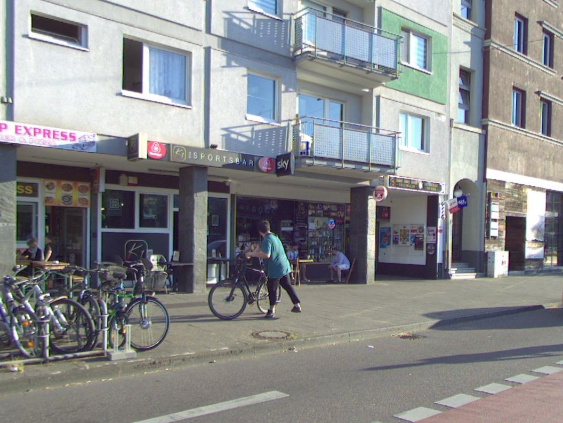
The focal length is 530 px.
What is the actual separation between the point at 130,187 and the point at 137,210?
63 centimetres

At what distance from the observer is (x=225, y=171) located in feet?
49.2

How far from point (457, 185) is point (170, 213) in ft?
39.6

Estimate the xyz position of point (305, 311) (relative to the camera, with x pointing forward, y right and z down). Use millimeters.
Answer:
(10545, 496, 1943)

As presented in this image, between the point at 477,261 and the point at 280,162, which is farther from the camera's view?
the point at 477,261

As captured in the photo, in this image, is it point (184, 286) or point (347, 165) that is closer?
point (184, 286)

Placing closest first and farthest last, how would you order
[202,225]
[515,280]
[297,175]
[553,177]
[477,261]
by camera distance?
[202,225] → [297,175] → [515,280] → [477,261] → [553,177]

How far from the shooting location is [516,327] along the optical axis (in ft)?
32.5

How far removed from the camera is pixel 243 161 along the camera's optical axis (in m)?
13.9

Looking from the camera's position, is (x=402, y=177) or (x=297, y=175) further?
(x=402, y=177)

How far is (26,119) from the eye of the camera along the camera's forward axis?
10854mm

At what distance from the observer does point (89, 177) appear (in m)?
14.1

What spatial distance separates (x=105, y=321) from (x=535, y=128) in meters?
22.5

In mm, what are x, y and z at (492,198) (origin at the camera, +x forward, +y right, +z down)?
(21675, 8687, -492)

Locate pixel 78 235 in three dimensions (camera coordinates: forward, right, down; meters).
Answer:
(14.74, -5.59, 0.64)

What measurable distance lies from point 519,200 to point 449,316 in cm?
1442

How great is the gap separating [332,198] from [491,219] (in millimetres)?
7127

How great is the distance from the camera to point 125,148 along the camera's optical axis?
477 inches

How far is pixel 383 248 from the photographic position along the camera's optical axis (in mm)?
21880

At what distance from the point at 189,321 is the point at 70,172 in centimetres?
680

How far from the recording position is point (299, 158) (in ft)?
48.9

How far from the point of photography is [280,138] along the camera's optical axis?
48.7 ft

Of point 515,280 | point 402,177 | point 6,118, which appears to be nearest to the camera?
point 6,118
